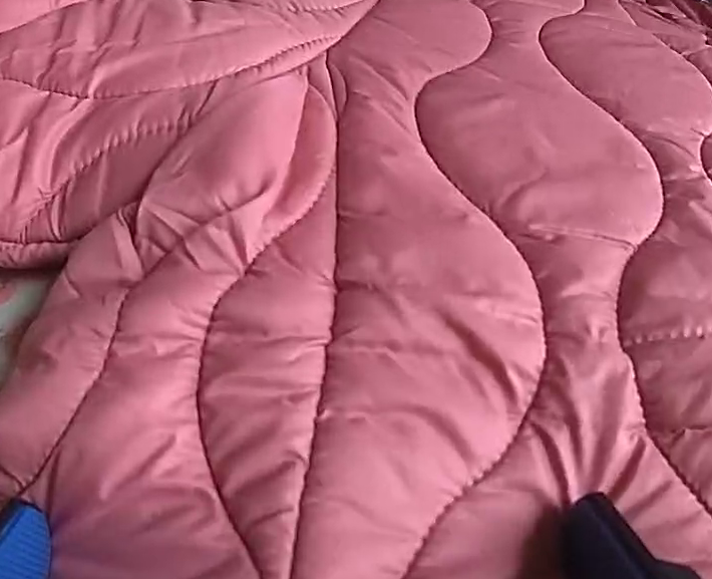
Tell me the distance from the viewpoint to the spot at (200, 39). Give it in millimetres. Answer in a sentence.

The spot at (200, 39) appears at a camera distance of 182 mm.

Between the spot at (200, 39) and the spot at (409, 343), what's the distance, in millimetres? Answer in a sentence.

Measured in 3D, the distance from the spot at (200, 39) to the spot at (409, 343) is 125 mm.

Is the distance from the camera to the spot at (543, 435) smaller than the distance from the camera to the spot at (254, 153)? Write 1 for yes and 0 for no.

1

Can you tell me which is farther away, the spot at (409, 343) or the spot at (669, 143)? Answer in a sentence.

Looking at the spot at (409, 343) and the spot at (669, 143), the one further back is the spot at (669, 143).

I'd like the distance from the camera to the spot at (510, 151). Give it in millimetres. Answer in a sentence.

The camera is separated from the spot at (510, 151) by 169 mm.

